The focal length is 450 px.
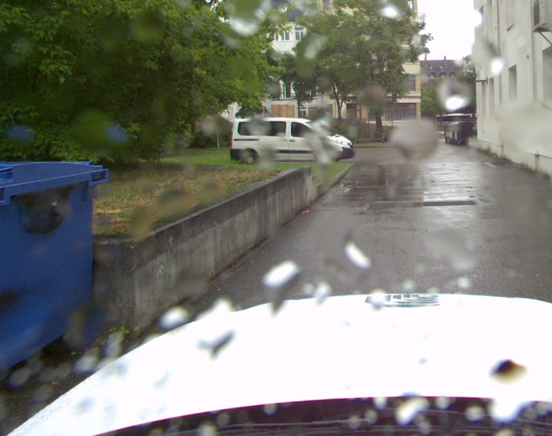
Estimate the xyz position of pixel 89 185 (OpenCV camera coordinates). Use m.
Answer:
(-1.21, -0.25, 3.52)

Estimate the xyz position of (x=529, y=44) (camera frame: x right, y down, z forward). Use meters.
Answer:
(7.00, -4.67, 10.75)

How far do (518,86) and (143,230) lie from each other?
41.9 ft

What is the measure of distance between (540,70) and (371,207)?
6.54 meters

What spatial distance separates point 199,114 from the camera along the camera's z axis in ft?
31.8

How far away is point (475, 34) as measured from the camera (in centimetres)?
1992

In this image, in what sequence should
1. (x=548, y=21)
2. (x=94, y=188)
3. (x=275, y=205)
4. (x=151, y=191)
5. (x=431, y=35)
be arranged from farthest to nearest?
1. (x=431, y=35)
2. (x=548, y=21)
3. (x=275, y=205)
4. (x=151, y=191)
5. (x=94, y=188)

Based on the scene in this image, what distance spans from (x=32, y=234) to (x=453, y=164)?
1383cm

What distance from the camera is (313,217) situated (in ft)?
26.0

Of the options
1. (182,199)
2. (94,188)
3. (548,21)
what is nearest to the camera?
(94,188)

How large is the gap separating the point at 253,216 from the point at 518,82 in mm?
11043

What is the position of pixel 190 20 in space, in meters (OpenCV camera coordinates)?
(-1.51, -3.46, 8.14)

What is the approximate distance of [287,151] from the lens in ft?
58.1

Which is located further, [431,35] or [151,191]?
[431,35]

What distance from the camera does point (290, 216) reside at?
25.4ft

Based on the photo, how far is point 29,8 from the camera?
257 inches

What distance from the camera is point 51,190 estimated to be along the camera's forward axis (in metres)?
3.05

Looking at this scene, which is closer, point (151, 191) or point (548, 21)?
point (151, 191)

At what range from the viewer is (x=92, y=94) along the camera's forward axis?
7.95m

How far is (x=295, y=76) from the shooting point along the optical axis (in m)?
32.3

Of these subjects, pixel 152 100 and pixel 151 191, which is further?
pixel 152 100

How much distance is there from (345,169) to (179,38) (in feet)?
26.5

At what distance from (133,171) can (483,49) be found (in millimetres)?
16718
